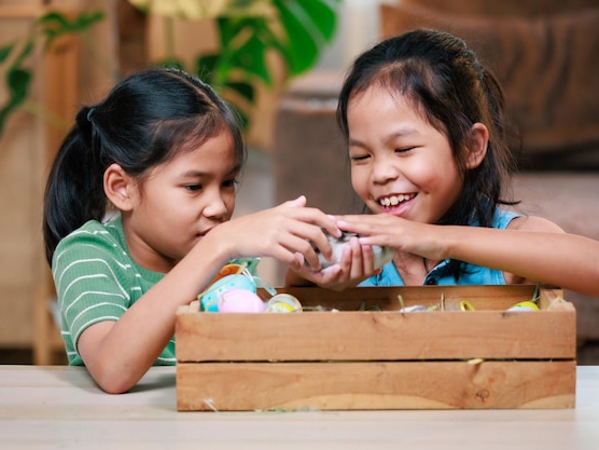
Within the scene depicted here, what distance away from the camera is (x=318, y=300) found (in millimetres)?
2203

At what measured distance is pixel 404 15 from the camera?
17.9ft

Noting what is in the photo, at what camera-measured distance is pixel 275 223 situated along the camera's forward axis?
2.01 metres

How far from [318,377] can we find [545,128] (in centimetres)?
374

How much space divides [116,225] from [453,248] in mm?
706

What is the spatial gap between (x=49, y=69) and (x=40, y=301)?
81cm

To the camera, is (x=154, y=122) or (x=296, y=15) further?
(x=296, y=15)

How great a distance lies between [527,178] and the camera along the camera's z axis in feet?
16.6

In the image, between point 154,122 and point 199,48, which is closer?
point 154,122

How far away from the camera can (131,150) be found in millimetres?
2525

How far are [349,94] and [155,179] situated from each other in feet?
1.10

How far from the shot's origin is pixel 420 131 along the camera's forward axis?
2.48 m

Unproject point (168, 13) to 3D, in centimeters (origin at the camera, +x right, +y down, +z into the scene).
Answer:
(-41, -66, 539)

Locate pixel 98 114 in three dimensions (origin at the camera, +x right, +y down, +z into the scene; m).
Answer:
(-0.31, -0.17, 2.63)

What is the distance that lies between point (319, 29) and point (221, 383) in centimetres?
432

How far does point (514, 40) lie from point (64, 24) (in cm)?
143

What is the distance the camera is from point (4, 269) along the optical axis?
5.54 m

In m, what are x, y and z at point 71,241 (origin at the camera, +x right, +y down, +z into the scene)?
(-0.31, 0.02, 2.39)

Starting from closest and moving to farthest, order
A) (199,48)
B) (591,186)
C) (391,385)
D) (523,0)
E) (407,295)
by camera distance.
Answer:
(391,385) < (407,295) < (591,186) < (523,0) < (199,48)

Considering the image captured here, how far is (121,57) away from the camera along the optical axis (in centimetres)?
668

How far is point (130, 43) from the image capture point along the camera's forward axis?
265 inches

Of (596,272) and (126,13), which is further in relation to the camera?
(126,13)

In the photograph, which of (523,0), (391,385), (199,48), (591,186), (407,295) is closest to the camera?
(391,385)
